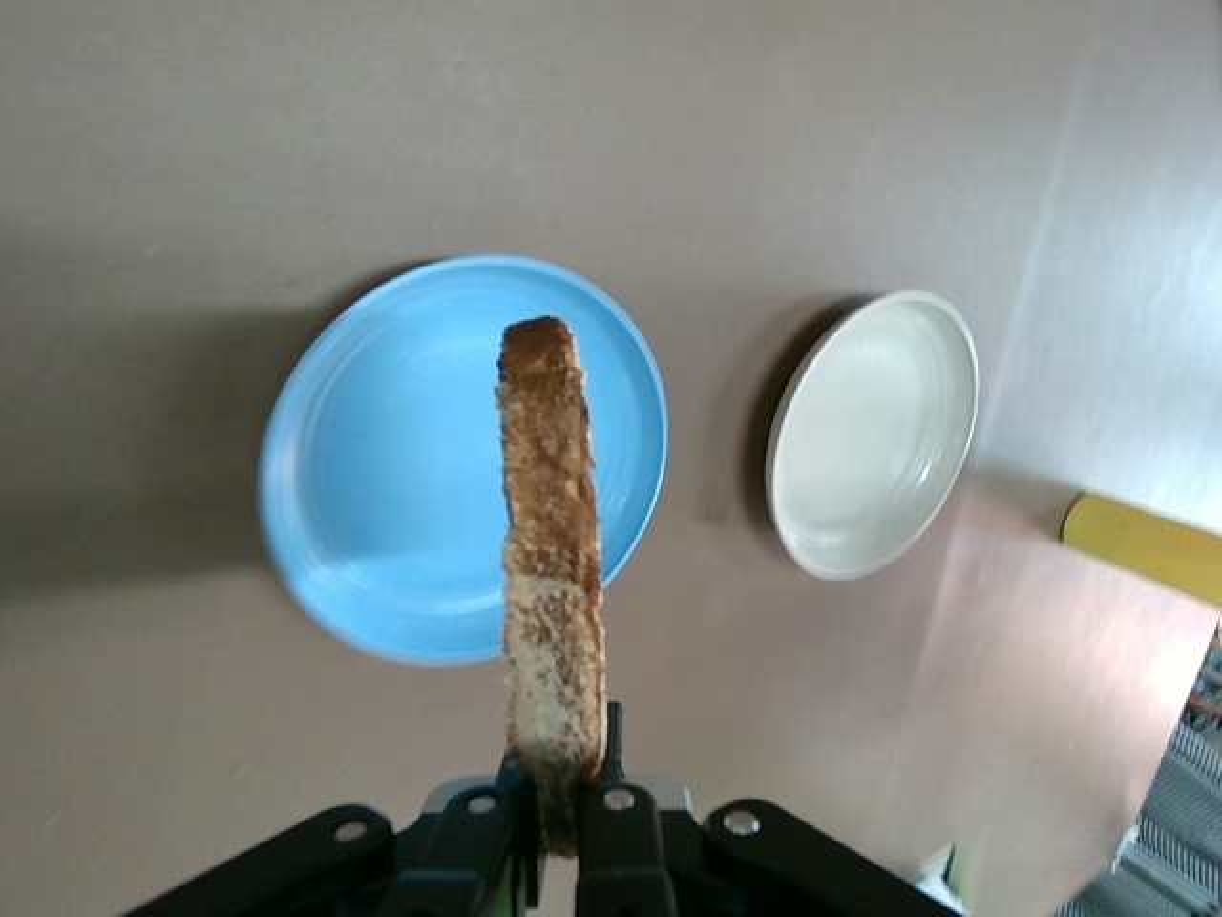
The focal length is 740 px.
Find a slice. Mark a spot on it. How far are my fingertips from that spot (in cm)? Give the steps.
Where the fingertips would meet: pixel (570, 746), depth ≈ 16.4 cm
Slice: pixel (554, 581), depth ≈ 12.4 cm
Ahead = object depth − fingertip depth = 12.4 − 16.4 = -4.0 cm
Right of the fingertips ≈ 0.0 cm
Down from the fingertips ≈ -4.3 cm
Distance = √(ahead² + right² + down²) = √((-4.0)² + 0.0² + (-4.3)²) = 5.9 cm
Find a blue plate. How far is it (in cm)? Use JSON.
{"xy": [379, 469], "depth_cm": 34.1}
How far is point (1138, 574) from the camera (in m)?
0.696
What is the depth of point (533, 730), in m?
0.130
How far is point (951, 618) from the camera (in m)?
0.676
